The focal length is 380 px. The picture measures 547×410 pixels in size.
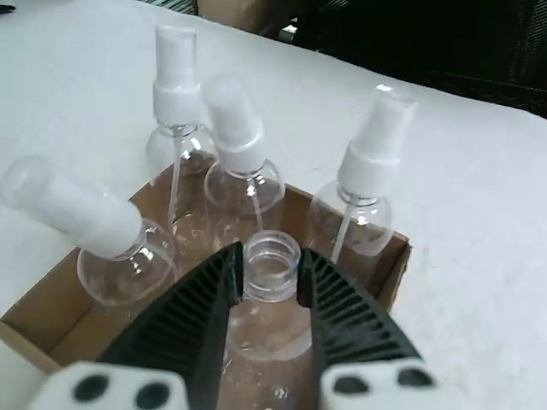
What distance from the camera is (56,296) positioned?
0.210m

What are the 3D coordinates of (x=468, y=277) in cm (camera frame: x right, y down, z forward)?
(13.2, 5.1, 27.4)

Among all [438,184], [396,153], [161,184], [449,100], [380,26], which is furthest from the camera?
[380,26]

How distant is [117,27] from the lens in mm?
471

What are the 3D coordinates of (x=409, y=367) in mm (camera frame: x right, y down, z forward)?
(26, 33, 78)

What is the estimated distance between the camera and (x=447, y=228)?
0.997ft

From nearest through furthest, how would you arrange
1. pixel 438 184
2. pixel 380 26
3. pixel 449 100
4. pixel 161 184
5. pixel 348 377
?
pixel 348 377 → pixel 161 184 → pixel 438 184 → pixel 449 100 → pixel 380 26

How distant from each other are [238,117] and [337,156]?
0.688ft

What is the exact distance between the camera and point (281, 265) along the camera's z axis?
0.445ft

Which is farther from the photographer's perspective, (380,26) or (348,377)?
(380,26)

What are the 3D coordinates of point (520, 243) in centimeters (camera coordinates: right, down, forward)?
(18.4, 3.0, 29.9)

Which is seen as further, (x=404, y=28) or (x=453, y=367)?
(x=404, y=28)

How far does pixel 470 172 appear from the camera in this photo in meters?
0.351

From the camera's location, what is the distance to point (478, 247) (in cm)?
29.4

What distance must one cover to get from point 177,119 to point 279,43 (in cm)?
34.0

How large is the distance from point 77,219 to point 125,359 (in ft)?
0.188

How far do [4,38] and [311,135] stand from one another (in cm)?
37.2

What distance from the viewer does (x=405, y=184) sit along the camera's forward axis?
0.333m

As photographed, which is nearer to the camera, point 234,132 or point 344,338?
point 344,338

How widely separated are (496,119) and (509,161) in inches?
2.71

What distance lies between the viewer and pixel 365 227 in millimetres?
174

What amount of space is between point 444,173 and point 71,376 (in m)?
0.336

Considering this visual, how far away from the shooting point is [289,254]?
0.136 metres
